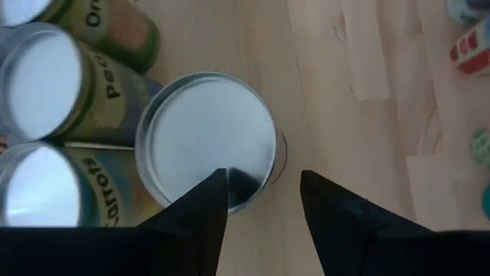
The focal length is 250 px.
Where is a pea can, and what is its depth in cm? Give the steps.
Location: (75, 98)
Edges: (51, 139), (91, 48)
Apparent span = sqrt((91 - 51)^2 + (139 - 48)^2) = 99 px
Real span ≈ 5.6 cm
Depth = focal length * real span / apparent span = 250 * 5.6 / 99 = 14.1 cm
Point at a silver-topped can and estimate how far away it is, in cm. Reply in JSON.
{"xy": [70, 187], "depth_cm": 12.7}
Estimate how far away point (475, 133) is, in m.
0.30
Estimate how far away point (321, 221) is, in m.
0.09
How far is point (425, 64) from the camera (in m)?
0.32
